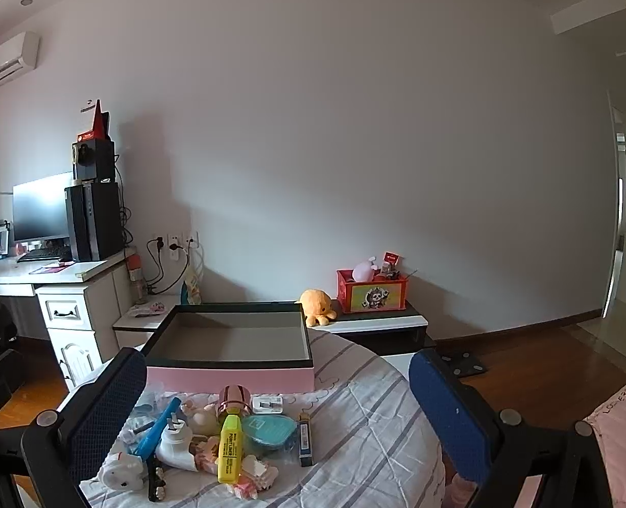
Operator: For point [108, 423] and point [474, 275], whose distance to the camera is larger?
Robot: I think point [474, 275].
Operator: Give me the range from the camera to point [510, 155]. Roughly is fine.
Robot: Its depth is about 1.7 m.
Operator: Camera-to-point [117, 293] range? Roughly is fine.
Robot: The depth is 1.3 m.
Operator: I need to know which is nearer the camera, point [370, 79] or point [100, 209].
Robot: Pretty sure it's point [100, 209].
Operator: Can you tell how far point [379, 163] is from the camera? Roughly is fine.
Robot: It's roughly 1.6 m from the lens.
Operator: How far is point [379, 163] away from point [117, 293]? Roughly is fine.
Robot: Just about 1.5 m.
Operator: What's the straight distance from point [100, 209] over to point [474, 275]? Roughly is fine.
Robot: It comes to 2.1 m.
